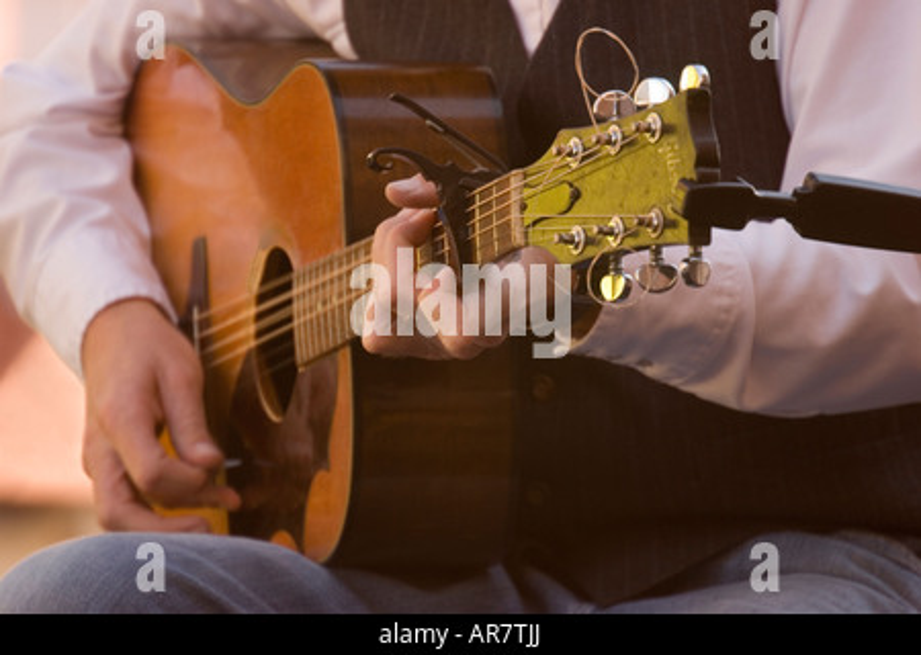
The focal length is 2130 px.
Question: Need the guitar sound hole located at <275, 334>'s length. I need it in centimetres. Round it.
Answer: 12 cm

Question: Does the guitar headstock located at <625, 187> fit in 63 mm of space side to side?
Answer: nope

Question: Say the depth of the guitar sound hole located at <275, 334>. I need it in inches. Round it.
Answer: 58 in

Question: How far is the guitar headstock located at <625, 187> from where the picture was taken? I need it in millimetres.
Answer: 1076 mm

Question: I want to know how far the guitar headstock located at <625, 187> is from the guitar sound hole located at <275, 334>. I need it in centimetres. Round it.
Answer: 45 cm

